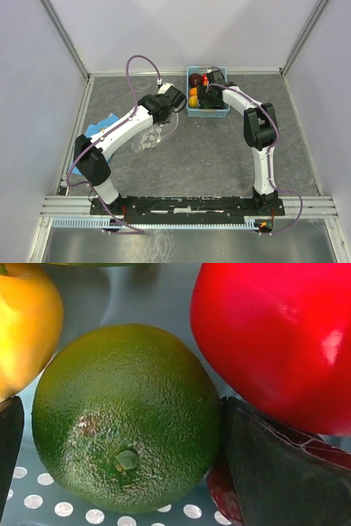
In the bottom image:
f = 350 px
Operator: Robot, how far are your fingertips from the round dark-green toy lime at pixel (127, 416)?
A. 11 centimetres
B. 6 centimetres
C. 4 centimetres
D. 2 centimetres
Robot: C
